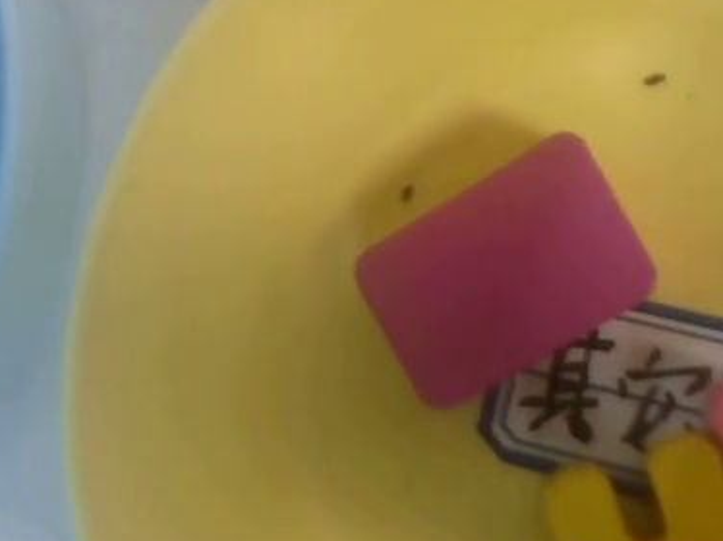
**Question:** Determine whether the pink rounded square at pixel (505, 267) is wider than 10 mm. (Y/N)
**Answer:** Y

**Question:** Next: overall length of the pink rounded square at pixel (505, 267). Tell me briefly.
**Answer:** 33 mm end to end.

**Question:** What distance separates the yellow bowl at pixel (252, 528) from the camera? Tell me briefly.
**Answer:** Roughly 148 mm from the viewpoint.

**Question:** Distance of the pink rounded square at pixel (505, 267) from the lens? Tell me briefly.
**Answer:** Looks like 145 mm.

